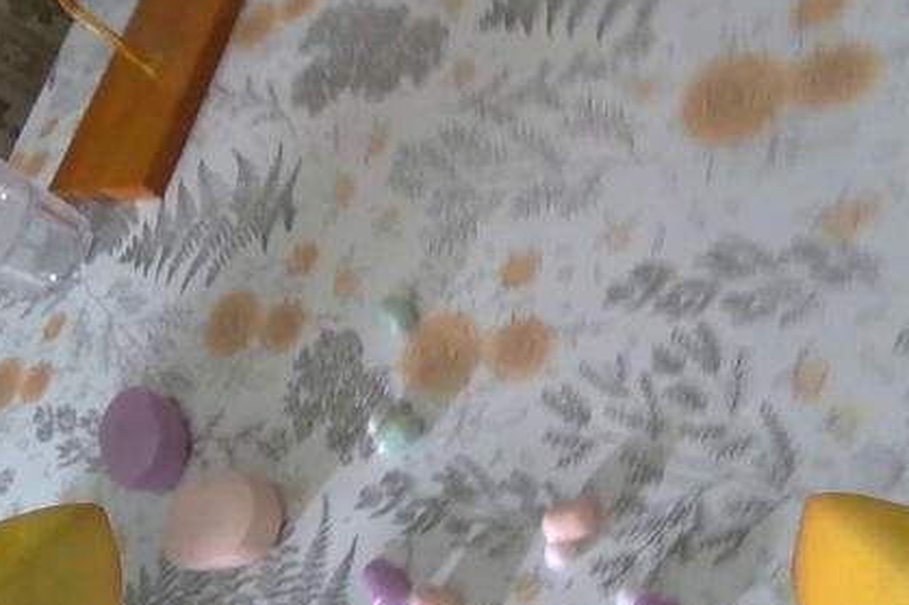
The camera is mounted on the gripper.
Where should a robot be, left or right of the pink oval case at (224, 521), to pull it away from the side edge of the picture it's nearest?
Right.
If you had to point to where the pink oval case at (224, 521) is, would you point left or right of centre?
Left.
